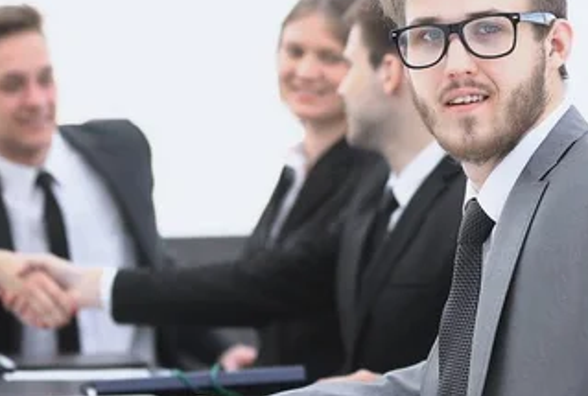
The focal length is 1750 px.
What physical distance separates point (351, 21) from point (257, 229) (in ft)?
2.27

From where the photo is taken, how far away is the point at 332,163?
422 cm

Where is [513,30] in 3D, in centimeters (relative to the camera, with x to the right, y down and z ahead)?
(27, -21, 217)

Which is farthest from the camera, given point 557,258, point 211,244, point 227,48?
point 227,48

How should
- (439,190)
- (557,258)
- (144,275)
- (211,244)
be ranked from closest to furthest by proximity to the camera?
(557,258)
(439,190)
(144,275)
(211,244)

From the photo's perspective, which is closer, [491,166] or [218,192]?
[491,166]

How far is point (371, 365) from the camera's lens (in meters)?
3.46

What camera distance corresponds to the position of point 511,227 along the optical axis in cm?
212

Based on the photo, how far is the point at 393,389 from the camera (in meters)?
2.53

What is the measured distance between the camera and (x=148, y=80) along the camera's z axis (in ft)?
22.2

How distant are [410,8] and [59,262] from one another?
230cm

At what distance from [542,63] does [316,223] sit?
2010 mm

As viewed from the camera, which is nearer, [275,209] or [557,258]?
[557,258]

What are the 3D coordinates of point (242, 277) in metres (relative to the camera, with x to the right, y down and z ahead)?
(-0.12, 0.19, 4.22)

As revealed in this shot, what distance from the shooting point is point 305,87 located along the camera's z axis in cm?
434

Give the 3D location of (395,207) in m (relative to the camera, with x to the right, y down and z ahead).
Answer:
(0.20, 0.02, 3.55)

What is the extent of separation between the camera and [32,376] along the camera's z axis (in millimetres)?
3792

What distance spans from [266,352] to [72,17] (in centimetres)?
259

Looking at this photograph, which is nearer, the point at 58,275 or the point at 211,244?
the point at 58,275

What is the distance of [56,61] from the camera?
6670mm

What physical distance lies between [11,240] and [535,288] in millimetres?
2924

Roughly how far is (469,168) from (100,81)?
15.1ft

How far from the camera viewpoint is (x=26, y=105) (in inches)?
194
